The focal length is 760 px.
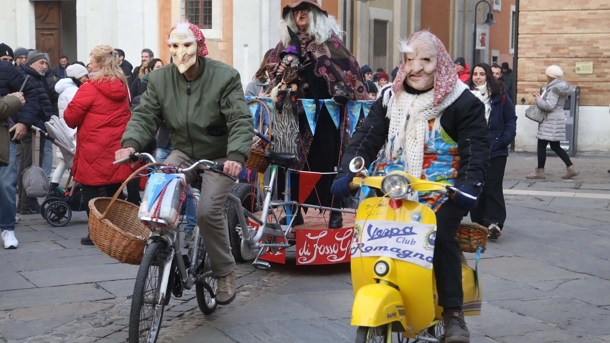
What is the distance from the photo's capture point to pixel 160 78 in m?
4.91

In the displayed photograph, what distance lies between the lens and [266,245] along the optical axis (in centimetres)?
607

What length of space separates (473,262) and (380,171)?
104 inches

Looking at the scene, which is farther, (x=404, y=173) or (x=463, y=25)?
(x=463, y=25)

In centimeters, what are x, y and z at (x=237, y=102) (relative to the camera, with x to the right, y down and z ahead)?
(-43, -44, 486)

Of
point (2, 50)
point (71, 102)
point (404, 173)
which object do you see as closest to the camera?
point (404, 173)

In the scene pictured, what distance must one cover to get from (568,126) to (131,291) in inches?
477

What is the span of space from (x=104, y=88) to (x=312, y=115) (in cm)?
205

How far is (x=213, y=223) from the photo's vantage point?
4676 millimetres

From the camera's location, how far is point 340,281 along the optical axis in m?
6.16

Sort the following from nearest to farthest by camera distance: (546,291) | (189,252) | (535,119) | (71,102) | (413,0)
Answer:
(189,252)
(546,291)
(71,102)
(535,119)
(413,0)

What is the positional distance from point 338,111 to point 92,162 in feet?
8.05

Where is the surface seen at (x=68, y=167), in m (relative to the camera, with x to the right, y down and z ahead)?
(-2.84, -0.05, 9.11)

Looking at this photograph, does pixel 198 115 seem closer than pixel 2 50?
Yes

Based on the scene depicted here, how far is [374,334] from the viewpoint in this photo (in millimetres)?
3479

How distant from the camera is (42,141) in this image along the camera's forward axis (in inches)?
387

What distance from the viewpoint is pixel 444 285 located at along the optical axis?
3861 mm

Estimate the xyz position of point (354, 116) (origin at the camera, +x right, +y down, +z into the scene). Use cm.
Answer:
(44, -49, 673)

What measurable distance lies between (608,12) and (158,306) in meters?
14.0

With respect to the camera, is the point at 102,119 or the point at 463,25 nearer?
the point at 102,119

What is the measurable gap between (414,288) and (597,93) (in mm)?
13572

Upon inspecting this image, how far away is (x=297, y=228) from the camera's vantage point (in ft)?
21.7

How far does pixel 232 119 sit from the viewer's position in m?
4.84
